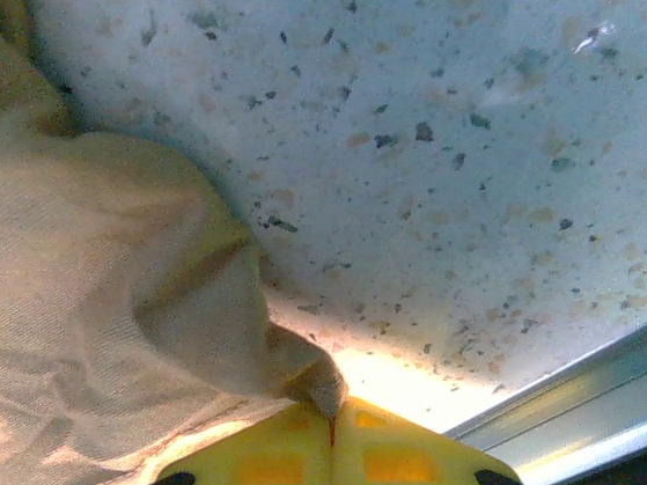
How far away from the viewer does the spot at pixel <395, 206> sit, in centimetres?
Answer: 7.1 centimetres
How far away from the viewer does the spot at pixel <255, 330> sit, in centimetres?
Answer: 7.5 centimetres
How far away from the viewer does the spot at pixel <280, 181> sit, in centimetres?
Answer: 7.0 centimetres
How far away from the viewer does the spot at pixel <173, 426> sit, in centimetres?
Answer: 9.2 centimetres
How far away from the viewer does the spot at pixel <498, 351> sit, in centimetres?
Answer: 8.3 centimetres
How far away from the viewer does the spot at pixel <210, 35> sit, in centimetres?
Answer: 6.1 centimetres
